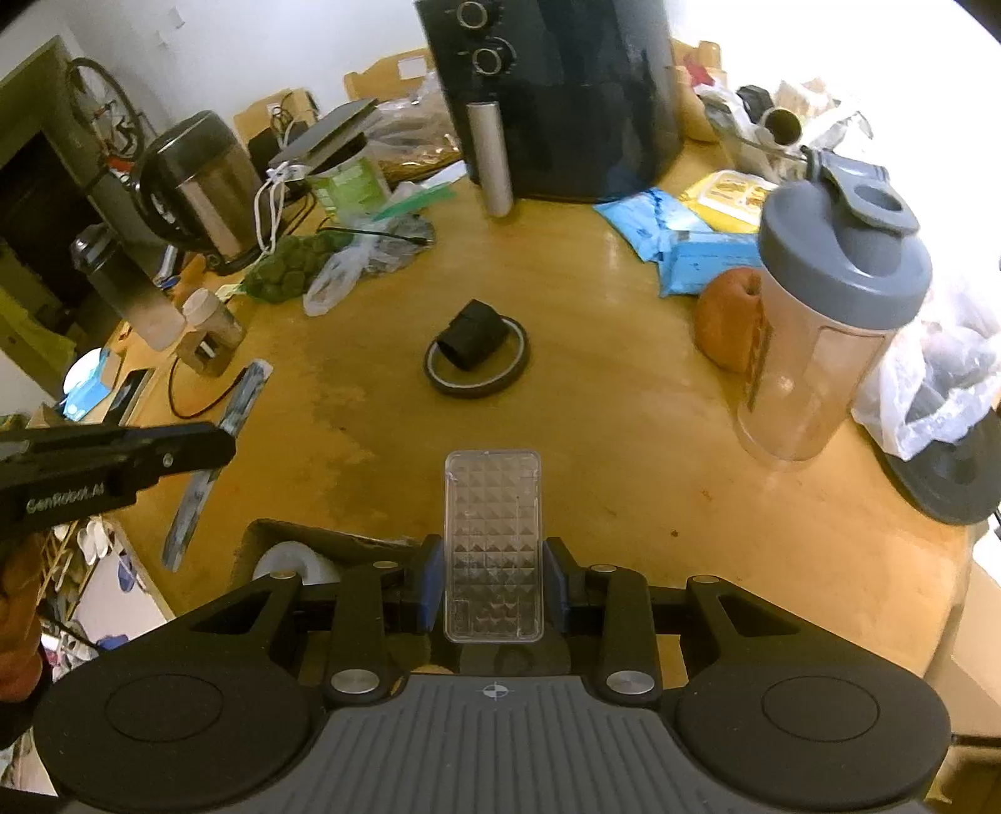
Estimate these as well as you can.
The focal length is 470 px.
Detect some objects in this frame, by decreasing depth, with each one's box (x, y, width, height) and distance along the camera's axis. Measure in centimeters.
black smartphone: [102, 368, 51, 58]; 53.4 cm
black electric kettle: [132, 111, 129, 163]; 51.6 cm
white plastic bag: [303, 182, 131, 134]; 49.2 cm
blue plastic packet: [594, 188, 118, 74]; 41.5 cm
yellow plastic packet: [678, 170, 99, 64]; 37.9 cm
black air fryer: [416, 0, 265, 215]; 37.4 cm
black ring: [424, 315, 107, 84]; 36.4 cm
black cylindrical object: [436, 299, 72, 72]; 36.2 cm
blue plastic packet: [658, 231, 107, 66]; 35.5 cm
white plastic bag: [693, 85, 63, 57]; 32.2 cm
red apple: [694, 267, 67, 106]; 28.9 cm

